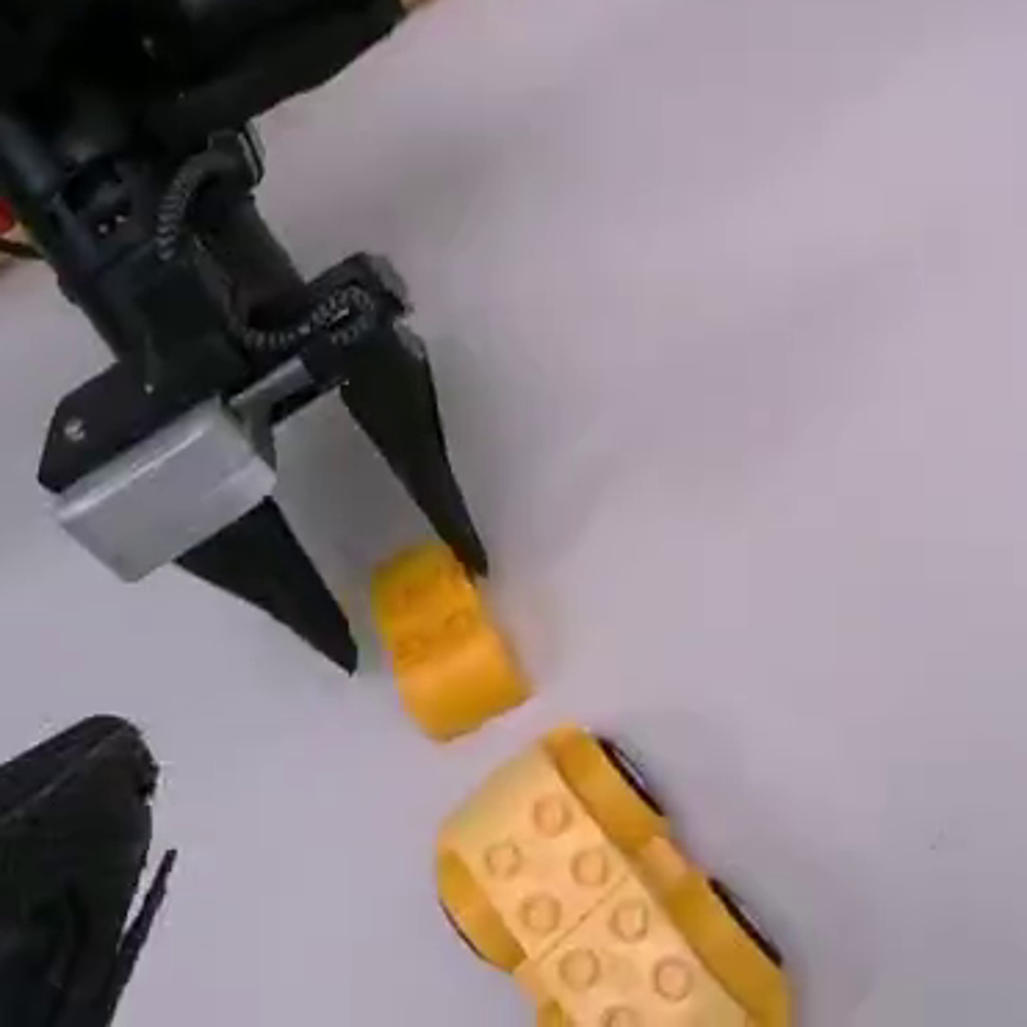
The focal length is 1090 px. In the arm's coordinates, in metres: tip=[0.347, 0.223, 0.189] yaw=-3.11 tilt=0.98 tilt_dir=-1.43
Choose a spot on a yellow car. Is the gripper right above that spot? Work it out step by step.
Yellow car: pixel (568, 887)
Spot straight below the gripper: (816, 916)
Offset right in the picture ≈ -0.058 m
Offset up in the picture ≈ 0.006 m
Picture right, in the arm's axes = (cos(yaw), sin(yaw)) = (cos(-3.11), sin(-3.11)) = (-1.000, -0.032)
Picture up, in the arm's axes = (-sin(yaw), cos(yaw)) = (0.032, -1.000)
Move = offset right × picture right + offset up × picture up = -0.058 × (-1.000, -0.032) + 0.006 × (0.032, -1.000) = (0.058, -0.004) m
Target = tip + move = (0.347, 0.223) + (0.058, -0.004) = (0.405, 0.219) m
Distance to move = √(0.058² + (-0.004)²) = 0.058 m
Lined up (within 0.02 m)? 0.058 ≥ 0.02, so no
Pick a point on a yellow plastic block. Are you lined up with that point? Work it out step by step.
Yellow plastic block: pixel (452, 665)
Spot straight below the gripper: (816, 916)
Offset right in the picture ≈ -0.100 m
Offset up in the picture ≈ 0.067 m
Picture right, in the arm's axes = (cos(yaw), sin(yaw)) = (cos(-3.11), sin(-3.11)) = (-1.000, -0.032)
Picture up, in the arm's axes = (-sin(yaw), cos(yaw)) = (0.032, -1.000)
Move = offset right × picture right + offset up × picture up = -0.100 × (-1.000, -0.032) + 0.067 × (0.032, -1.000) = (0.102, -0.064) m
Target = tip + move = (0.347, 0.223) + (0.102, -0.064) = (0.449, 0.159) m
Distance to move = √(0.102² + (-0.064)²) = 0.120 m
Lined up (within 0.02 m)? 0.120 ≥ 0.02, so no
